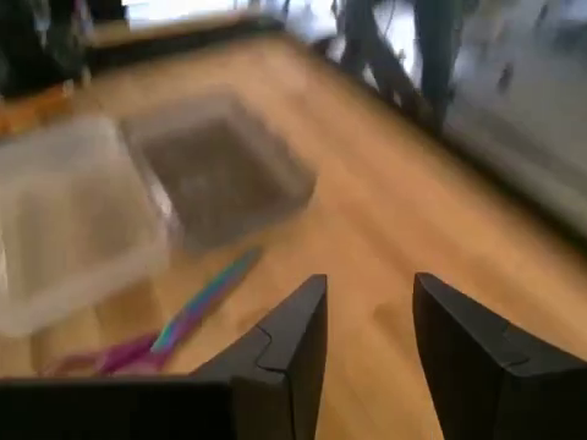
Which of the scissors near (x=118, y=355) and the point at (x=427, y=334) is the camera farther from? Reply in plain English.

The scissors near (x=118, y=355), it's more distant.

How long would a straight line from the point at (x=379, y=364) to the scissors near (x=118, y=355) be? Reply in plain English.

Best guess: 17.9 cm.

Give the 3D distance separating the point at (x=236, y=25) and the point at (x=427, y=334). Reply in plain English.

Around 67.6 cm, point to point.

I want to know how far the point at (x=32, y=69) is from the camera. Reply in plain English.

It's about 54.6 cm away.

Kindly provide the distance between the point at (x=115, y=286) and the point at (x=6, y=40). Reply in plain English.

Close to 40.1 cm.

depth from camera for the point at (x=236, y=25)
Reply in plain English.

65.6 cm, roughly.

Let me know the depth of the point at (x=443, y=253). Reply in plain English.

The depth is 32.7 cm.

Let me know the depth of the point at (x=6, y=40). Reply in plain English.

Estimated at 52.0 cm.

